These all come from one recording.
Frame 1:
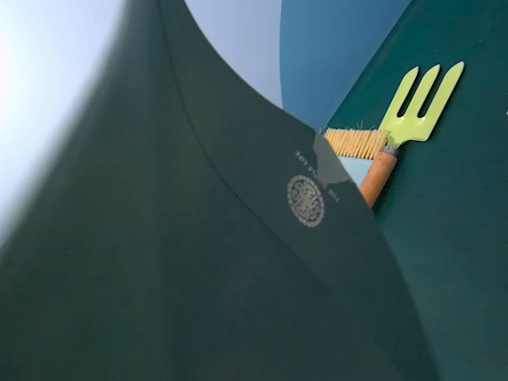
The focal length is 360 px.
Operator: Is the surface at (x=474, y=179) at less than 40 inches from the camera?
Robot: yes
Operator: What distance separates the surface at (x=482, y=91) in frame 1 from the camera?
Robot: about 17.6 inches
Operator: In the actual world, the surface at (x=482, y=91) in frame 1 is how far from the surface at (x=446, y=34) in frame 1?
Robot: about 4.0 inches
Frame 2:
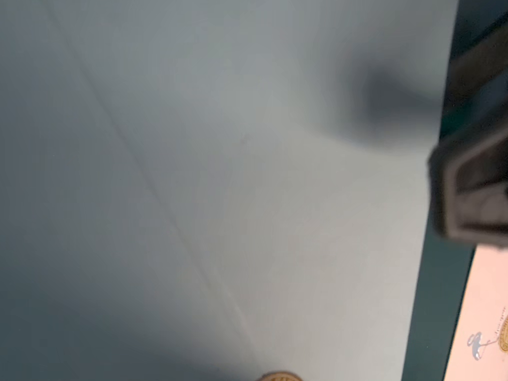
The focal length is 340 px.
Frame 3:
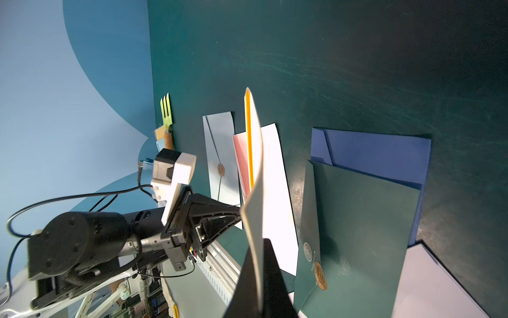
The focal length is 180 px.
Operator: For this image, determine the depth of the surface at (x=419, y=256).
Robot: about 6.5 inches
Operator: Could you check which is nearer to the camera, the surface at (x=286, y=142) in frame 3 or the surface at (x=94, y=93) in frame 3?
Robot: the surface at (x=286, y=142) in frame 3
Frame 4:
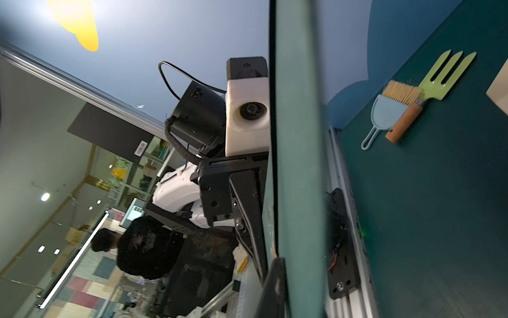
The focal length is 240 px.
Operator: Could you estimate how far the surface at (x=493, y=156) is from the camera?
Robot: about 10.9 inches
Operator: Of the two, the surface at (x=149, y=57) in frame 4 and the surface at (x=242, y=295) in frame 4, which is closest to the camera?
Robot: the surface at (x=149, y=57) in frame 4
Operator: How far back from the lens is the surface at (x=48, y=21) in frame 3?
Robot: about 18.4 inches
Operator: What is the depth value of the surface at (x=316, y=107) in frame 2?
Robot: about 2.6 inches
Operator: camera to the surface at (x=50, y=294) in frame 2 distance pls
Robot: about 2.1 inches
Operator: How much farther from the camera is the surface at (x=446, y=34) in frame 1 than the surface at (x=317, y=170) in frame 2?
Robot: 17.4 inches
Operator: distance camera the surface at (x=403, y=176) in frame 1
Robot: about 18.7 inches
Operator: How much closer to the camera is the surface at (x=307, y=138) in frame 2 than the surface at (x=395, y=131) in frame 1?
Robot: 17.2 inches
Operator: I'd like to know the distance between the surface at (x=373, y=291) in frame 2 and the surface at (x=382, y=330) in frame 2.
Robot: about 0.6 inches
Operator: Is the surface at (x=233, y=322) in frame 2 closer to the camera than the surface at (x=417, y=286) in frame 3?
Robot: yes
